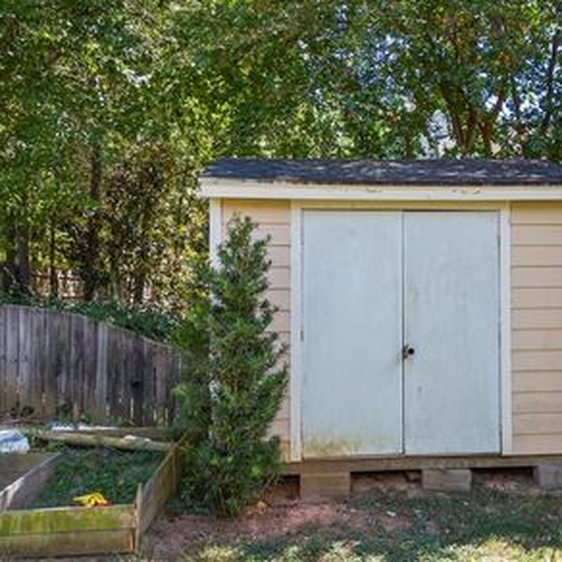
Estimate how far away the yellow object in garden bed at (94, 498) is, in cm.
478.9
